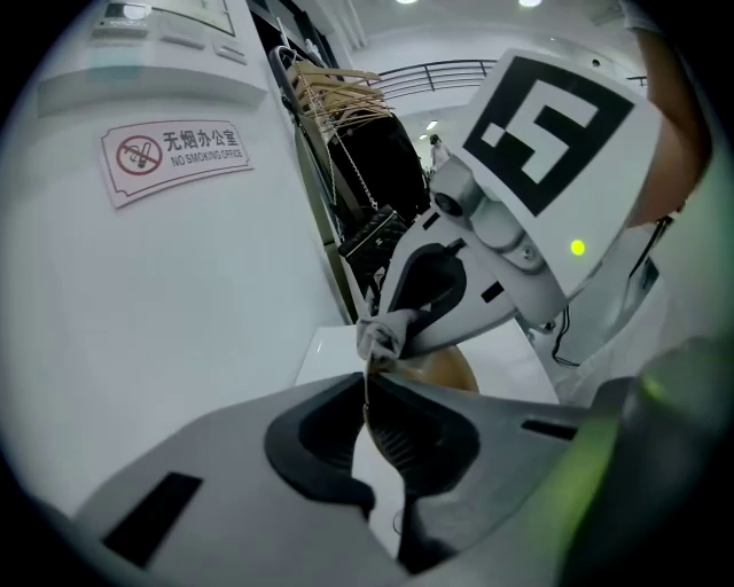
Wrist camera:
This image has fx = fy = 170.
What's the z-distance of the spot at [491, 345] from the camera? Roughly is fine. Spell it out. Two hundred thirty-six millimetres.
Compared with the spot at [510, 252], is the spot at [216, 317] farther from the camera? (yes/no) Yes.
From the camera's viewpoint, is the spot at [405, 252] closer in than the spot at [354, 213]? (yes/no) Yes.
What's the range from the camera to the spot at [223, 264]? Roughly is fine. Spell it out. Two hundred eight millimetres.
I want to know how far the spot at [510, 252] is from the spot at [216, 317]. Roughly is fine. Spell it out. Two hundred ninety-seven millimetres.
is the spot at [309, 330] closer than 200 millimetres to the camera
(yes/no) No.
